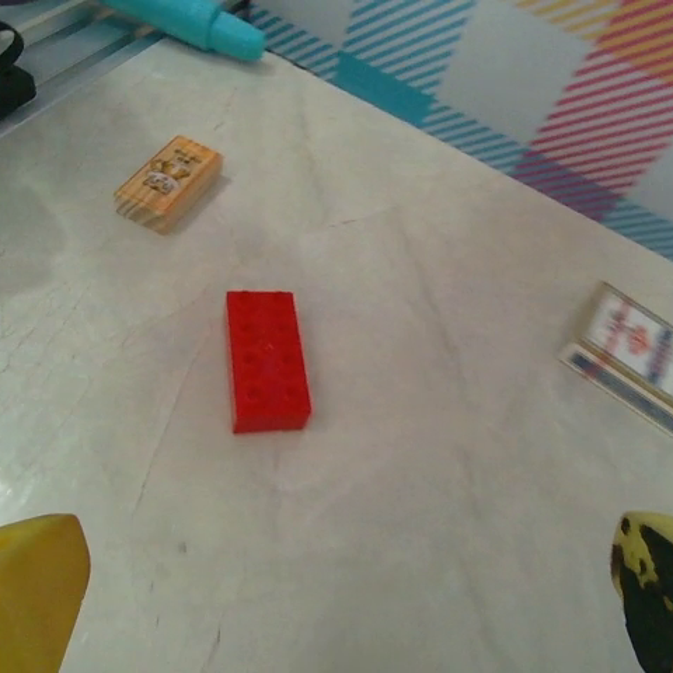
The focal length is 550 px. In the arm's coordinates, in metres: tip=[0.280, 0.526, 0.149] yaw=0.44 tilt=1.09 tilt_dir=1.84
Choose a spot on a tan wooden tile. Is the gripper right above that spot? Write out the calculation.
Tan wooden tile: at (167, 182)
Going straight down, the gripper lands at: (236, 636)
Error right in the image ≈ -0.061 m
Error up in the image ≈ 0.207 m
Image right, in the arm's axes = (cos(yaw), sin(yaw)) = (cos(0.44), sin(0.44)) = (0.905, 0.426)
Image up, in the arm's axes = (-sin(yaw), cos(yaw)) = (-0.426, 0.905)
Move = error right × image right + error up × image up = -0.061 × (0.905, 0.426) + 0.207 × (-0.426, 0.905) = (-0.143, 0.161) m
New position = tip + move = (0.280, 0.526) + (-0.143, 0.161) = (0.137, 0.687) m
Length of the move = √((-0.143)² + 0.161²) = 0.215 m
Lined up (within 0.02 m)? 0.215 ≥ 0.02, so no
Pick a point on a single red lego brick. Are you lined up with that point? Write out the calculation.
Single red lego brick: at (268, 359)
Going straight down, the gripper lands at: (236, 636)
Error right in the image ≈ -0.001 m
Error up in the image ≈ 0.104 m
Image right, in the arm's axes = (cos(yaw), sin(yaw)) = (cos(0.44), sin(0.44)) = (0.905, 0.426)
Image up, in the arm's axes = (-sin(yaw), cos(yaw)) = (-0.426, 0.905)
Move = error right × image right + error up × image up = -0.001 × (0.905, 0.426) + 0.104 × (-0.426, 0.905) = (-0.045, 0.094) m
New position = tip + move = (0.280, 0.526) + (-0.045, 0.094) = (0.235, 0.620) m
Length of the move = √((-0.045)² + 0.094²) = 0.104 m
Lined up (within 0.02 m)? 0.104 ≥ 0.02, so no
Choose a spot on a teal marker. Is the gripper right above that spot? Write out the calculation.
Teal marker: at (188, 21)
Going straight down, the gripper lands at: (236, 636)
Error right in the image ≈ -0.074 m
Error up in the image ≈ 0.355 m
Image right, in the arm's axes = (cos(yaw), sin(yaw)) = (cos(0.44), sin(0.44)) = (0.905, 0.426)
Image up, in the arm's axes = (-sin(yaw), cos(yaw)) = (-0.426, 0.905)
Move = error right × image right + error up × image up = -0.074 × (0.905, 0.426) + 0.355 × (-0.426, 0.905) = (-0.218, 0.290) m
New position = tip + move = (0.280, 0.526) + (-0.218, 0.290) = (0.062, 0.816) m
Length of the move = √((-0.218)² + 0.290²) = 0.363 m
Lined up (within 0.02 m)? 0.363 ≥ 0.02, so no
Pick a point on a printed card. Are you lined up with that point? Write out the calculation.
Printed card: at (651, 361)
Going straight down, the gripper lands at: (236, 636)
Error right in the image ≈ 0.208 m
Error up in the image ≈ 0.136 m
Image right, in the arm's axes = (cos(yaw), sin(yaw)) = (cos(0.44), sin(0.44)) = (0.905, 0.426)
Image up, in the arm's axes = (-sin(yaw), cos(yaw)) = (-0.426, 0.905)
Move = error right × image right + error up × image up = 0.208 × (0.905, 0.426) + 0.136 × (-0.426, 0.905) = (0.130, 0.212) m
New position = tip + move = (0.280, 0.526) + (0.130, 0.212) = (0.410, 0.738) m
Length of the move = √(0.130² + 0.212²) = 0.249 m
Lined up (within 0.02 m)? 0.249 ≥ 0.02, so no
